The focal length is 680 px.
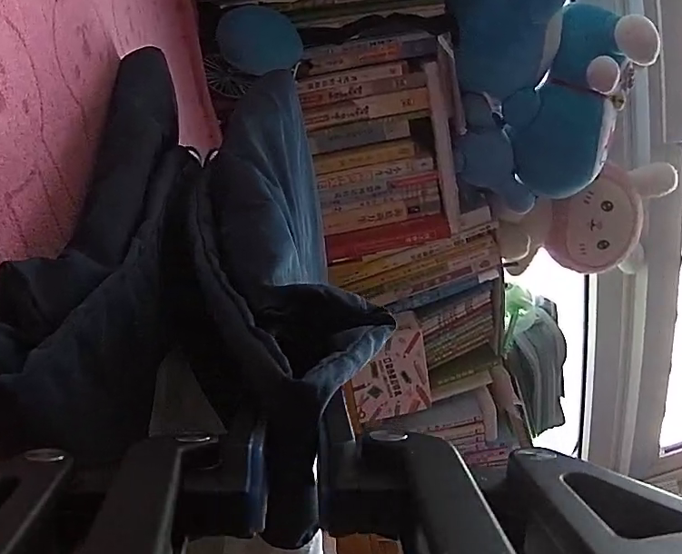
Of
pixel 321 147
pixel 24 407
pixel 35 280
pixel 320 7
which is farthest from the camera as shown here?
pixel 321 147

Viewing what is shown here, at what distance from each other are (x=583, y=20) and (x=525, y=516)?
2.368 ft

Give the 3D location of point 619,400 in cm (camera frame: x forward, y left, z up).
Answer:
(110.1, -48.7, -21.7)

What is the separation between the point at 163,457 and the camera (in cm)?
9.1

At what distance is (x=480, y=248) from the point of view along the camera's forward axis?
827mm

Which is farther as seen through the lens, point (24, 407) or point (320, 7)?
point (320, 7)

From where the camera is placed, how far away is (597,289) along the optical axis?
100.2 centimetres

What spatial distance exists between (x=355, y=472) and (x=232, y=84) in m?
0.566

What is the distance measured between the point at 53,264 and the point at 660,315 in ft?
3.456

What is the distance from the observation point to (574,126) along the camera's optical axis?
71.7 centimetres

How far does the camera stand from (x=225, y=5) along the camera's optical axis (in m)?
0.587

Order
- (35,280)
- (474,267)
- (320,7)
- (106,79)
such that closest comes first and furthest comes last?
(35,280)
(106,79)
(320,7)
(474,267)

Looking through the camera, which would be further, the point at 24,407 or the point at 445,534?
the point at 24,407

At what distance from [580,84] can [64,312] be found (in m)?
0.681

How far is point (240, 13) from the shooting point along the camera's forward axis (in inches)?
22.50

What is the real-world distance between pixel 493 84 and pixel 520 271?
0.303 metres

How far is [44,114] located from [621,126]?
82.6 cm

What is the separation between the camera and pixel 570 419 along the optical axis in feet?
3.762

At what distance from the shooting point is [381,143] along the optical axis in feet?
2.396

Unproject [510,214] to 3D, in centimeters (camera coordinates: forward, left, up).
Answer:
(83.0, -21.3, 7.7)

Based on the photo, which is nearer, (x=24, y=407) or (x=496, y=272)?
(x=24, y=407)

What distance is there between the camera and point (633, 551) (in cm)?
6.7

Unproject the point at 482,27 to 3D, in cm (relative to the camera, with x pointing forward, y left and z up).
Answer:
(65.3, -14.8, 25.4)
